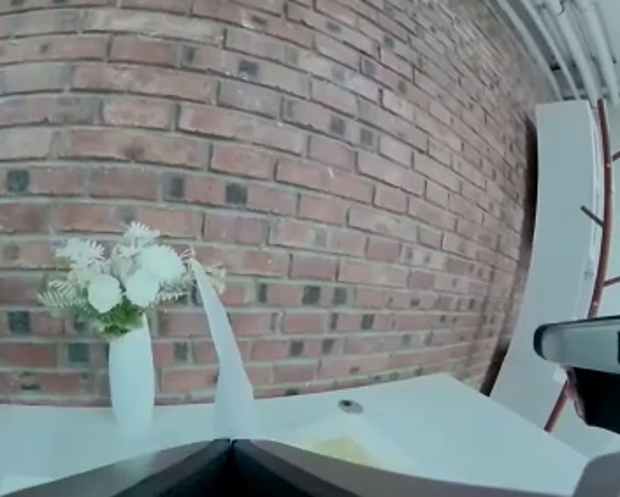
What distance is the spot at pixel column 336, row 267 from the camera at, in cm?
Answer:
58.3 cm
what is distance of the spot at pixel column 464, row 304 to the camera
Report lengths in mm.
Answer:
920 mm
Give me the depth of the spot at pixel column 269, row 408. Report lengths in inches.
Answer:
18.5 in
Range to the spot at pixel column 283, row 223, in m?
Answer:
0.506 m
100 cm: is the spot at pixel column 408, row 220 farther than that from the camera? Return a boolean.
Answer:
false
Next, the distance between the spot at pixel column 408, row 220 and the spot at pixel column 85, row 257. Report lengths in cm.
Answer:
68.5 cm
